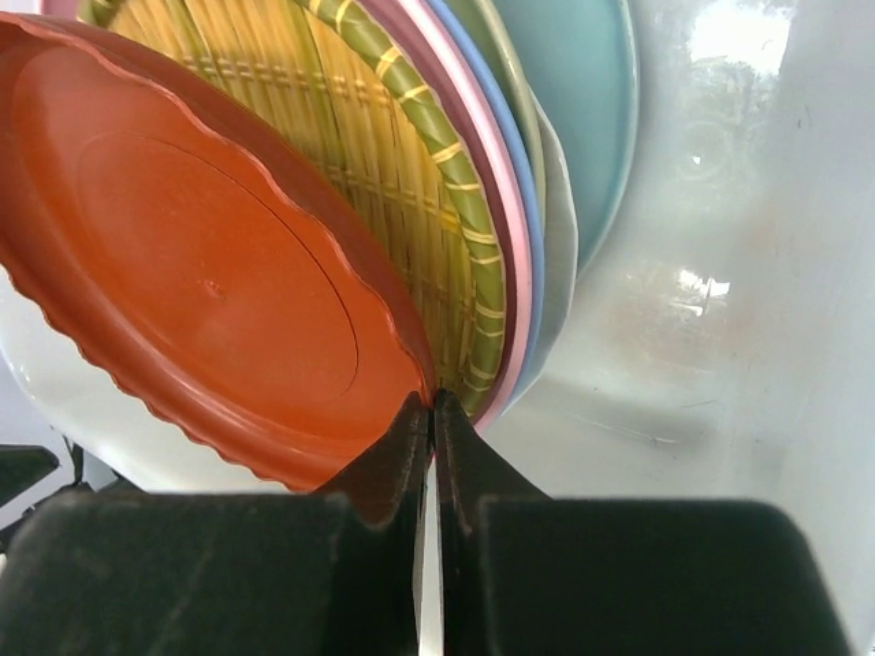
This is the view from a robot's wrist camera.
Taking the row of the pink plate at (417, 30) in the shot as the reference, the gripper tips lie below it.
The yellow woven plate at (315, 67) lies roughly 93 millimeters from the fingertips.
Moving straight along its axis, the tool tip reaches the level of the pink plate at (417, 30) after 40 millimeters.
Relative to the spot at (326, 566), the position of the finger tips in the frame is higher.
